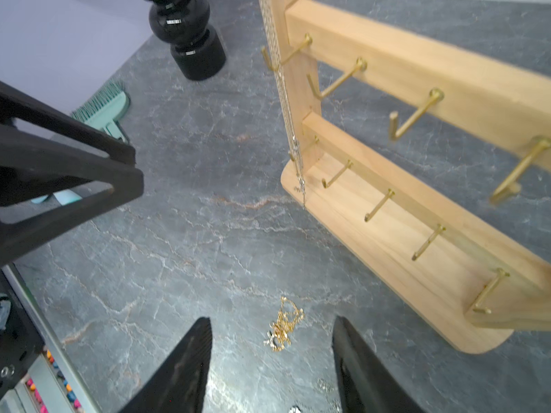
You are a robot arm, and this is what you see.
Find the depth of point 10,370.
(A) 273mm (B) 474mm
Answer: (A)
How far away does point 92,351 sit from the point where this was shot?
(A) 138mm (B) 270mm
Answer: (B)
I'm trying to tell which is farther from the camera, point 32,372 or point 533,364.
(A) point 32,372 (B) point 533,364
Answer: (A)
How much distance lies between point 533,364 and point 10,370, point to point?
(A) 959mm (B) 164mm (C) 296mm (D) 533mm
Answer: (D)
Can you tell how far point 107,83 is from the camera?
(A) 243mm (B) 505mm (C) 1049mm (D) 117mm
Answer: (B)
